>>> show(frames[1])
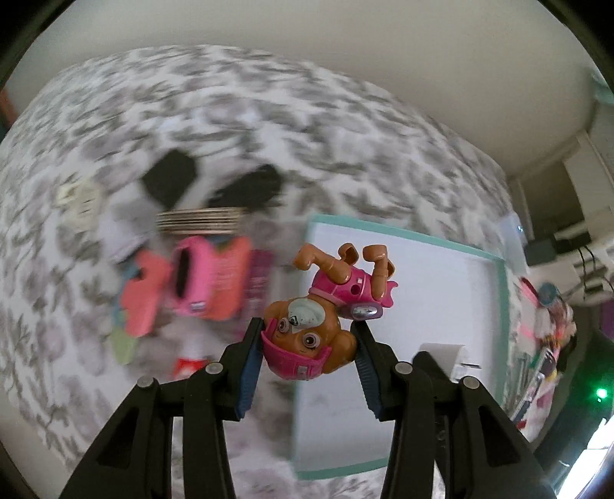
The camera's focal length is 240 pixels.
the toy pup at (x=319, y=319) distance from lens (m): 0.10
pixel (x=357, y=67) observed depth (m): 0.31
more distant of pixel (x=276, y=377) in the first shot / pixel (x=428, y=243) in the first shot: pixel (x=428, y=243) in the first shot
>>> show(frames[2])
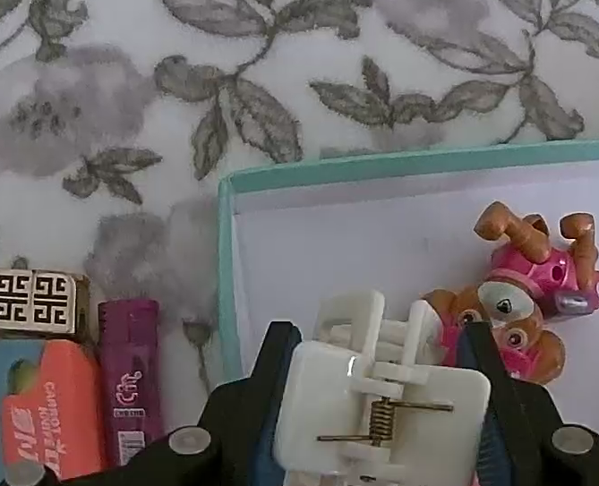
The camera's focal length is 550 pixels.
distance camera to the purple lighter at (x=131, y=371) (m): 0.16
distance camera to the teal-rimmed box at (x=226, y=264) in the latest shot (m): 0.15
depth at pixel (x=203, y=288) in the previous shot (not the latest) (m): 0.15
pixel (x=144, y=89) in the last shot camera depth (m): 0.20
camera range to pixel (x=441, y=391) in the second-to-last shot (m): 0.07
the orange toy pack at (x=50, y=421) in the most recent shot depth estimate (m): 0.15
